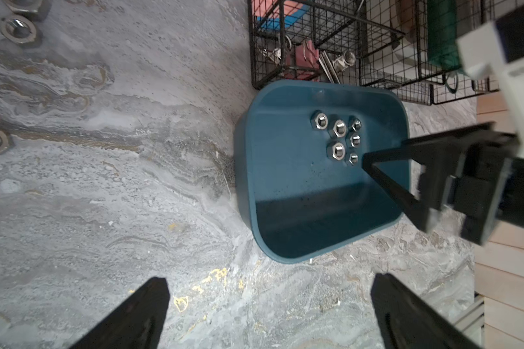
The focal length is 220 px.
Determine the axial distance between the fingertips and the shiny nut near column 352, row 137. Looks like 233 millimeters.
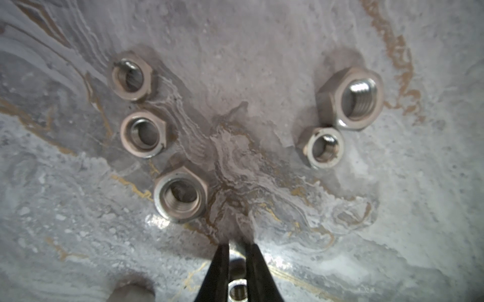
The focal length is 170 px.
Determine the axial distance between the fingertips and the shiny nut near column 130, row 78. Looks like 17 millimeters.
